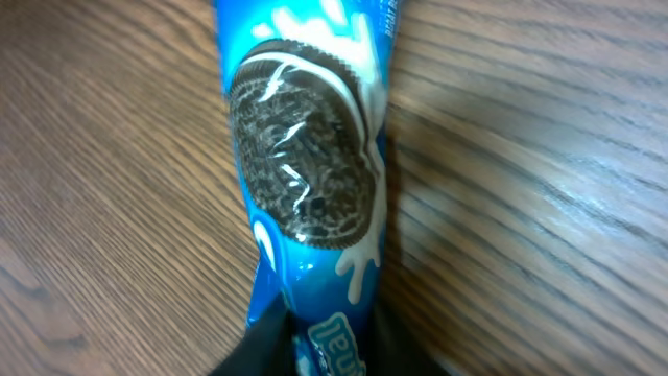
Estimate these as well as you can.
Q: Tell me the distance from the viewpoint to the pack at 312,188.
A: 73 mm.
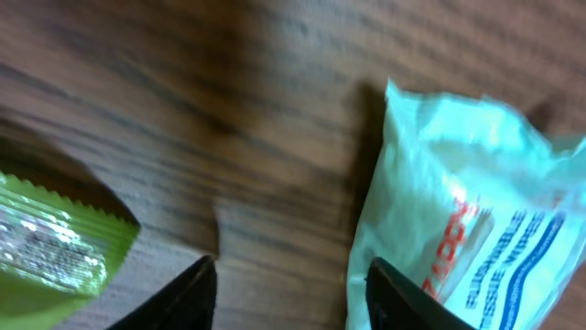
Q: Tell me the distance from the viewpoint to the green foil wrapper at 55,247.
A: 80 mm.
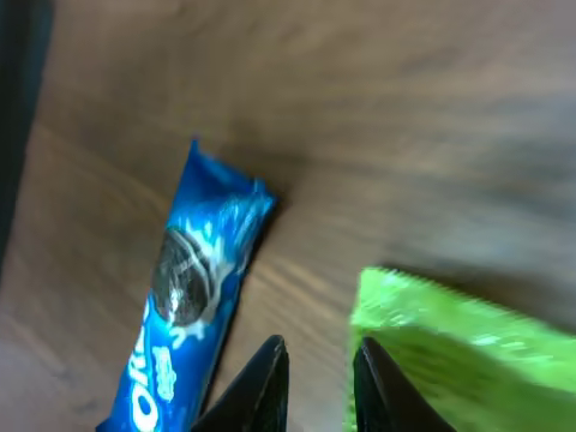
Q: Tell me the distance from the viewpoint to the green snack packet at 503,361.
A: 136 mm.
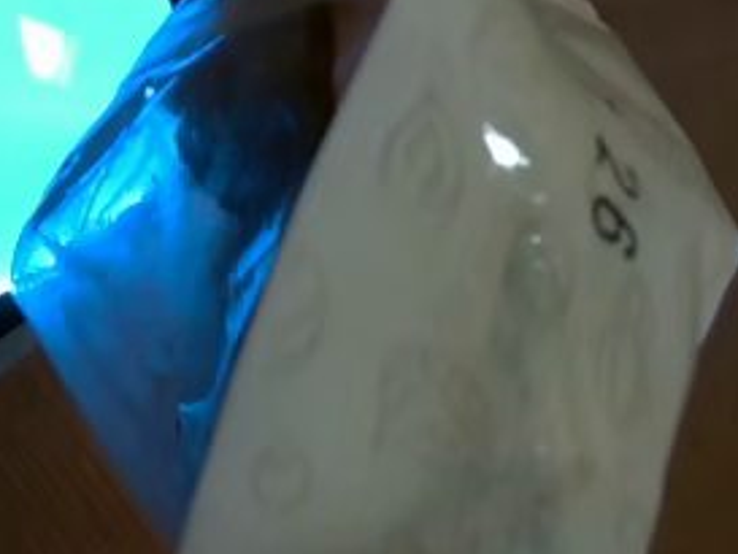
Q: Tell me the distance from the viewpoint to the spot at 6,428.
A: 235 mm.
